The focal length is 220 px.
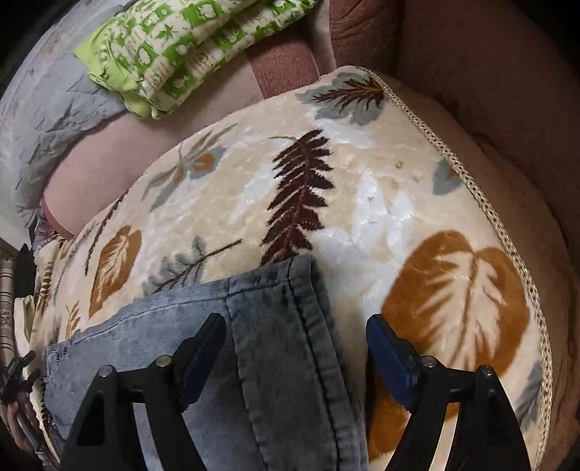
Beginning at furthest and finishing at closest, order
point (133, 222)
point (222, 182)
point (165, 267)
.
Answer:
point (133, 222) → point (222, 182) → point (165, 267)

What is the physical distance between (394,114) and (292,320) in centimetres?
24.1

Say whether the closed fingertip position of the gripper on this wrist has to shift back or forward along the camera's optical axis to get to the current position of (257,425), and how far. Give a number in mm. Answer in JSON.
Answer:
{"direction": "back", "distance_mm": 23}

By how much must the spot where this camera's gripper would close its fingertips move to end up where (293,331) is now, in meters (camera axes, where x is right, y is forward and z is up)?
(-0.001, 0.003, -0.011)

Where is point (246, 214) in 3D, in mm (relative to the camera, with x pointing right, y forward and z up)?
(-41, 191, 35)

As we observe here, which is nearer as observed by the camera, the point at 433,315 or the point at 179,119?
the point at 433,315

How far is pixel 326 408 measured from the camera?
0.350 feet

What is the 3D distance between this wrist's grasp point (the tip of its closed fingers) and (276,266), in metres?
0.039

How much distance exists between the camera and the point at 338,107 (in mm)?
222

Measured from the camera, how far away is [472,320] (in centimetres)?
9.8

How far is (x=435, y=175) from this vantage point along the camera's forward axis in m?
0.155

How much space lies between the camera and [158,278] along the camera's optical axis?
186 millimetres

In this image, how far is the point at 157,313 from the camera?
0.161 m

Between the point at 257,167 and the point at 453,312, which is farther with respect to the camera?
the point at 257,167

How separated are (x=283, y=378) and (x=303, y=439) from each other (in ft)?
0.139

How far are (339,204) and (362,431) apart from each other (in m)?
0.161

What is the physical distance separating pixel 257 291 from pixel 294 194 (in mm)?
88

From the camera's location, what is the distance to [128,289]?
203 millimetres

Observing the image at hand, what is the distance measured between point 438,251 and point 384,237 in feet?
0.131

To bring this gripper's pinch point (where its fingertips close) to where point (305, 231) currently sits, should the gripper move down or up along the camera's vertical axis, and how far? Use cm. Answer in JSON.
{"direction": "up", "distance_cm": 5.4}

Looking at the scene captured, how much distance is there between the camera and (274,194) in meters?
0.190

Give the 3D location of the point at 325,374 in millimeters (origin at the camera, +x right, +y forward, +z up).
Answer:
(19, 117, -71)

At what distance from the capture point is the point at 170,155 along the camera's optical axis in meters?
0.305

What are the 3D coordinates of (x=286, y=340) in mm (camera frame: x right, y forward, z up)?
(-4, 130, -53)

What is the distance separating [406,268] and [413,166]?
95 millimetres

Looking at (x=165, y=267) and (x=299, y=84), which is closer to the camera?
(x=165, y=267)

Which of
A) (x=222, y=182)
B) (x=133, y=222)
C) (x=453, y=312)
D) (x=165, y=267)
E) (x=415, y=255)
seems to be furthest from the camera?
(x=133, y=222)
